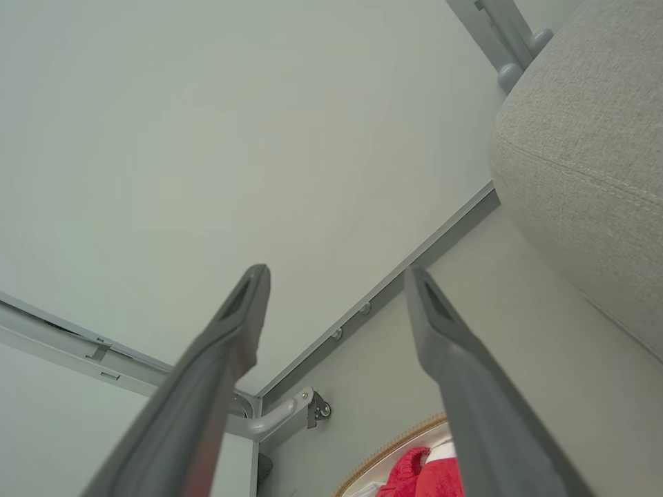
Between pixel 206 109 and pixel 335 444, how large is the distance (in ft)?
2.34

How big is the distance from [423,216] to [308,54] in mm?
379

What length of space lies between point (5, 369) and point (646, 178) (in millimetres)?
890

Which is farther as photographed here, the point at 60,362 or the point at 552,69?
the point at 60,362

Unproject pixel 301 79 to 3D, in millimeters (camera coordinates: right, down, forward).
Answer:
(-49, -278, 556)

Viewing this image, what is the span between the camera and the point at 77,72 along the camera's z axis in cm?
48.7

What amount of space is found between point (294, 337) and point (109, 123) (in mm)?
594

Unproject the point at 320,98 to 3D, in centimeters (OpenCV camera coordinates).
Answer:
(-1.9, -25.4, 57.4)

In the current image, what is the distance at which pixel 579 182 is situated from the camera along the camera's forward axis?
0.25 m

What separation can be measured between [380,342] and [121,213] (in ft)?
2.00

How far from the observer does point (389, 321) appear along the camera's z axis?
816mm

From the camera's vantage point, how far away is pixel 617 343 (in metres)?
0.45

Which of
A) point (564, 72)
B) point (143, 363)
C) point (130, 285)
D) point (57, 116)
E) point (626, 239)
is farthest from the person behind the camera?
point (143, 363)

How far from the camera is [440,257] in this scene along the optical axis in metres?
0.80

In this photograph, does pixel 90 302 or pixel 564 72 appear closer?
pixel 564 72

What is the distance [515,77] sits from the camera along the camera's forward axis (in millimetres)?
576

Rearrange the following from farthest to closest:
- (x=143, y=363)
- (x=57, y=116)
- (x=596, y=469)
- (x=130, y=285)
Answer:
(x=143, y=363)
(x=130, y=285)
(x=57, y=116)
(x=596, y=469)

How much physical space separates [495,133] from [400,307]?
20.45 inches

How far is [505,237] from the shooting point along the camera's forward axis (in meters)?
0.69

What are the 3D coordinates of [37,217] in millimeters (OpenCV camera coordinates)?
(-531, -55, 589)

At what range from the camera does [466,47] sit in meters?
0.56

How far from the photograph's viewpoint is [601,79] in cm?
25.0

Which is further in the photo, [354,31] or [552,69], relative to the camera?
[354,31]
